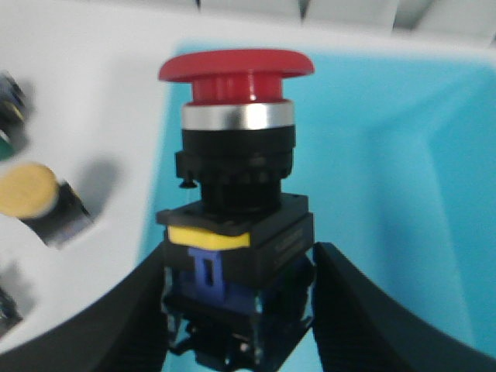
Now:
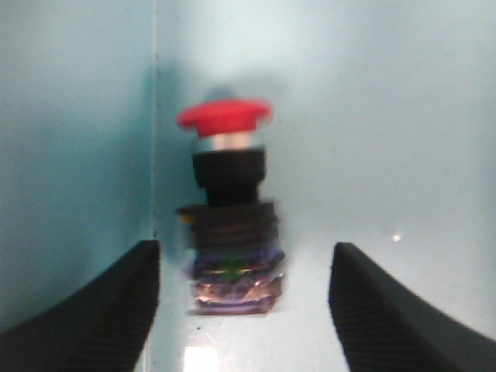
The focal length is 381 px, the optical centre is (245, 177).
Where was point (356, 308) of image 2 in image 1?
on the gripper
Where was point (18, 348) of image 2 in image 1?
on the gripper
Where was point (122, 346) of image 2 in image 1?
on the gripper
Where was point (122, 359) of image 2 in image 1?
on the gripper
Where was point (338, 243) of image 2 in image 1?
on the gripper
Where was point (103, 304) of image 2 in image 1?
on the gripper
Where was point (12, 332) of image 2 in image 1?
on the gripper
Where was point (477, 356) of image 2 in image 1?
on the gripper
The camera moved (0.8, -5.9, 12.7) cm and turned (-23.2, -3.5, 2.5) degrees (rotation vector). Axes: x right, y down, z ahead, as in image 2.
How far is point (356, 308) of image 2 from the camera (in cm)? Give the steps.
Same point in image 1: it moves with the camera, so can't triangulate
Depth by eye ≈ 9.6 cm
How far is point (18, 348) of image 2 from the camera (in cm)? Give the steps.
Same point in image 1: it moves with the camera, so can't triangulate
Depth by eye ≈ 6.1 cm
